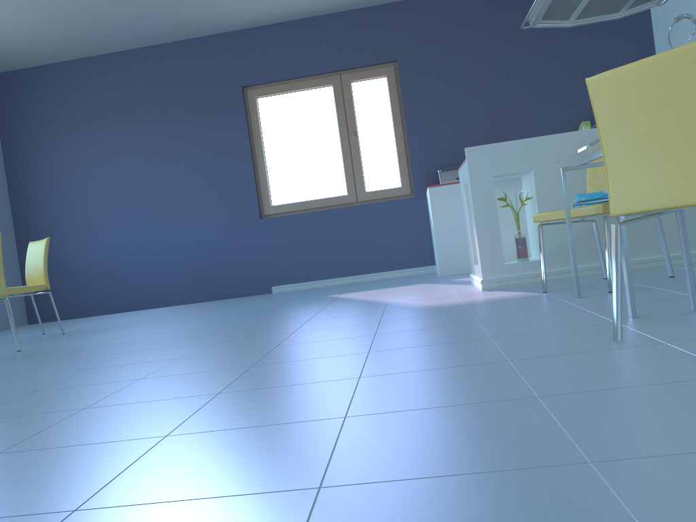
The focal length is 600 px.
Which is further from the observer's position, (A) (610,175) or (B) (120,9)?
(B) (120,9)

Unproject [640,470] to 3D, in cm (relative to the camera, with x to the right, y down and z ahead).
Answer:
(39, 28, 80)

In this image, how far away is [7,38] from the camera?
203 inches

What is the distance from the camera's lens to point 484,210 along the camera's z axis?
334cm

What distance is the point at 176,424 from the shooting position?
1.37 metres

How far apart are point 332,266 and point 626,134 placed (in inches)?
167

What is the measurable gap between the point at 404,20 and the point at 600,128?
170 inches

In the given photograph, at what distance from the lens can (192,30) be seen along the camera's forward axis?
5.54 m

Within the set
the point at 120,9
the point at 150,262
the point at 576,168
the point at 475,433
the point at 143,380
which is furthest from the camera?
the point at 150,262

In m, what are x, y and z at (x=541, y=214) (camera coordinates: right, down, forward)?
(0.91, -0.22, 2.83)

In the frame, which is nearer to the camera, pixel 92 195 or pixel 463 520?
pixel 463 520

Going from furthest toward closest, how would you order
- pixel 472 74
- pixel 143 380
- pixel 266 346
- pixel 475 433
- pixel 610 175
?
pixel 472 74
pixel 266 346
pixel 143 380
pixel 610 175
pixel 475 433

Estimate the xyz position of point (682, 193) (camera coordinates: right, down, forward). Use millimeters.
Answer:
(802, -162, 1444)

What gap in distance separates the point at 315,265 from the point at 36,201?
2842mm

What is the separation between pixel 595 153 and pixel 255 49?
4.12 metres

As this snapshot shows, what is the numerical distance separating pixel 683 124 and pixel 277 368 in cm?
129

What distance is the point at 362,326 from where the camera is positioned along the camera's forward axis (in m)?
2.57

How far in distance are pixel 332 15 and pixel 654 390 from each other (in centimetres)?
514

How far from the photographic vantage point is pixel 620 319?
159 centimetres

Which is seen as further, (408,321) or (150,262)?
(150,262)

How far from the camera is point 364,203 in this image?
5.67 metres

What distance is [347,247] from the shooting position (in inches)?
222

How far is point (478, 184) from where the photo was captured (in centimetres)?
334
